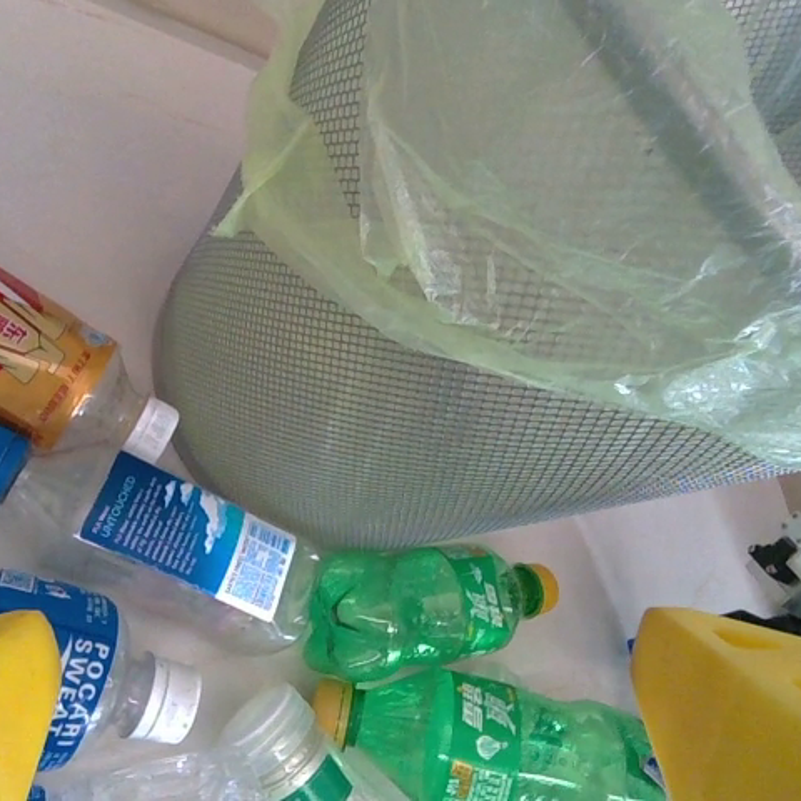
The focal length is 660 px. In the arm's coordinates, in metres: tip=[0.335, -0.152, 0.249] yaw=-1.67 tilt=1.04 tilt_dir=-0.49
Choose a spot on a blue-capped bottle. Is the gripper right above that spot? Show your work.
Blue-capped bottle: pixel (115, 521)
Going straight down, the gripper lands at: (72, 696)
Error right in the image: about 0.008 m
Error up in the image: about 0.064 m
Image right, in the arm's axes = (cos(yaw), sin(yaw)) = (cos(-1.67), sin(-1.67)) = (-0.099, -0.995)
Image up, in the arm's axes = (-sin(yaw), cos(yaw)) = (0.995, -0.099)
Move = error right * image right + error up * image up = 0.008 * (-0.099, -0.995) + 0.064 * (0.995, -0.099) = (0.063, -0.014) m
Target = tip + move = (0.335, -0.152) + (0.063, -0.014) = (0.398, -0.166) m
Distance to move = sqrt(0.063^2 + (-0.014)^2) = 0.065 m
Lined up (within 0.02 m)? 0.065 >= 0.02, so no
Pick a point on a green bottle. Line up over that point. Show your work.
Green bottle: pixel (453, 735)
Going straight down, the gripper lands at: (72, 696)
Error right in the image: about 0.170 m
Error up in the image: about -0.013 m
Image right, in the arm's axes = (cos(yaw), sin(yaw)) = (cos(-1.67), sin(-1.67)) = (-0.099, -0.995)
Image up, in the arm's axes = (-sin(yaw), cos(yaw)) = (0.995, -0.099)
Move = error right * image right + error up * image up = 0.170 * (-0.099, -0.995) + (-0.013) * (0.995, -0.099) = (-0.030, -0.168) m
Target = tip + move = (0.335, -0.152) + (-0.030, -0.168) = (0.305, -0.320) m
Distance to move = sqrt((-0.030)^2 + (-0.168)^2) = 0.171 m
Lined up already (within 0.02 m)? 0.171 >= 0.02, so no
